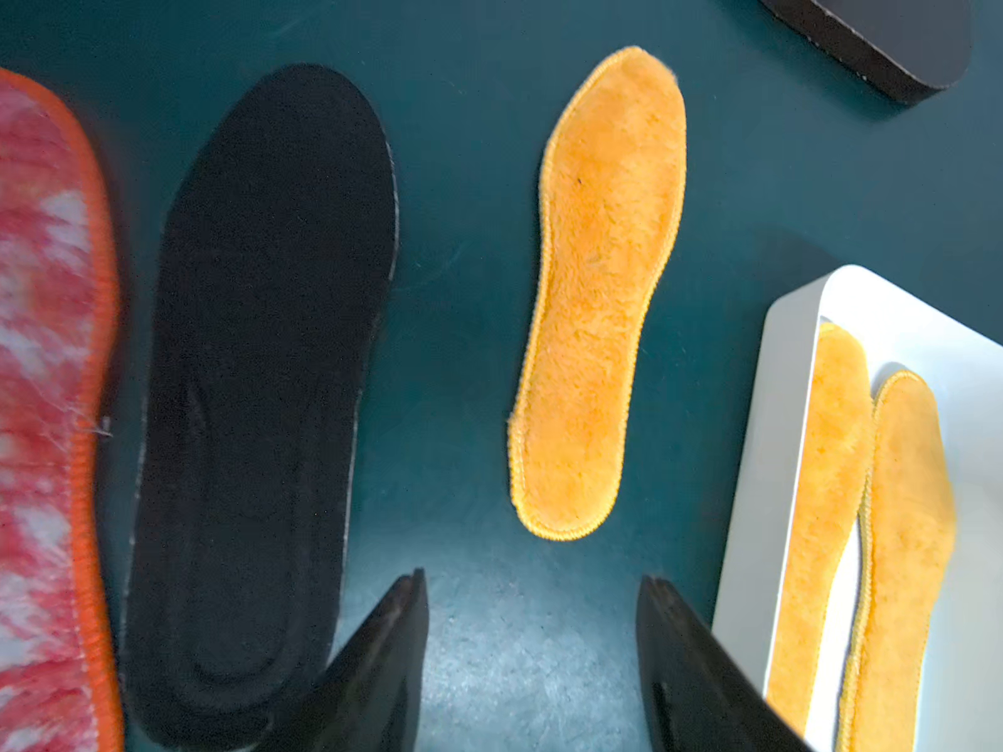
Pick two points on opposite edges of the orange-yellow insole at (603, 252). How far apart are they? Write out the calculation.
Real span ≈ 23.4 cm
Opposite edges: (568, 539), (629, 47)
Span in pixels = √((629 - 568)² + (539 - 47)²) = 496 px
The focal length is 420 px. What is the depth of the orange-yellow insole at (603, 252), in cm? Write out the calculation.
Depth = focal length · real span / span in pixels = 420 · 23.4 / 496 = 19.8 cm
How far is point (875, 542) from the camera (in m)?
0.242
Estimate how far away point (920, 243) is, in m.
0.292
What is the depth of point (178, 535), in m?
0.144
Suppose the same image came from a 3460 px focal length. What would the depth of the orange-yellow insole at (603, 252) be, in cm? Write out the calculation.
Depth = focal length · real span / span in pixels = 3460 · 23.4 / 496 = 163.2 cm
